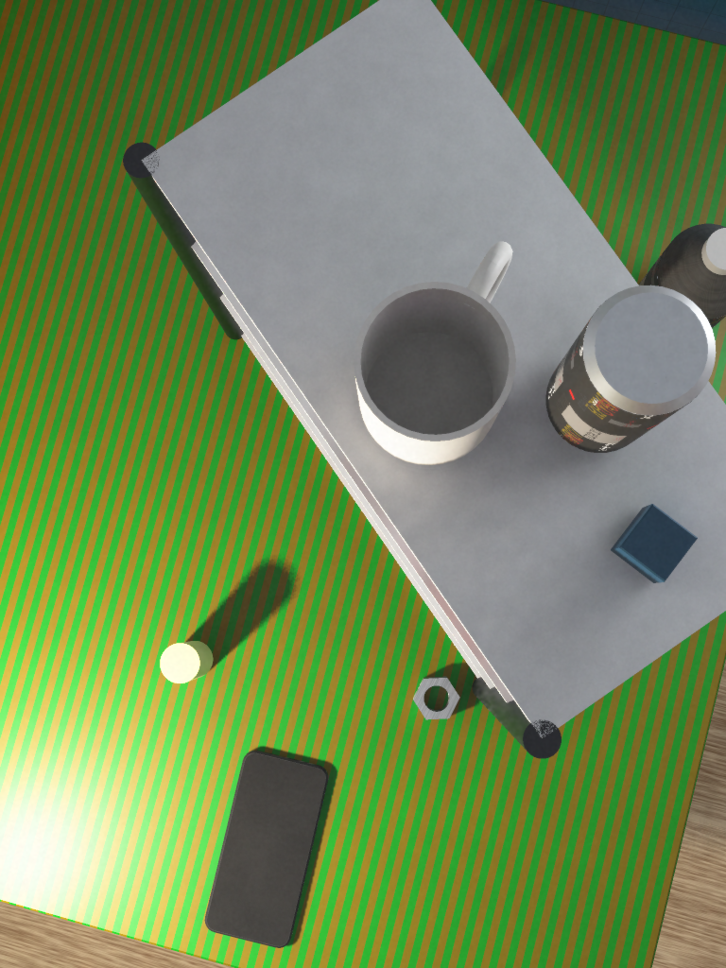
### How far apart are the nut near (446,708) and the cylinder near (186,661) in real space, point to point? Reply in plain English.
Straight-line distance, the nut near (446,708) to the cylinder near (186,661): 209 mm.

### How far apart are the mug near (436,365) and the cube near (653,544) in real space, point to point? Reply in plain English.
Straight-line distance, the mug near (436,365) to the cube near (653,544): 139 mm.

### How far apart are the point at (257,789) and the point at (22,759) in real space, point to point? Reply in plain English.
Straight-line distance, the point at (257,789) to the point at (22,759): 192 mm.

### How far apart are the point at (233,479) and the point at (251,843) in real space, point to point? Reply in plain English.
Straight-line distance, the point at (233,479) to the point at (251,843): 291 mm.

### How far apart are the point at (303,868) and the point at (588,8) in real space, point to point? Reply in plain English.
Straight-line distance, the point at (303,868) to the point at (588,8): 763 mm.

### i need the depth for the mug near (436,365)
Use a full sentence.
The picture puts the mug near (436,365) at a depth of 641 mm.

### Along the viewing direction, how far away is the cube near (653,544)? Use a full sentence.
From where the picture was taken, the cube near (653,544) is about 608 mm away.

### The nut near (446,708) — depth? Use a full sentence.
The camera's distance to the nut near (446,708) comes out to 1008 mm.

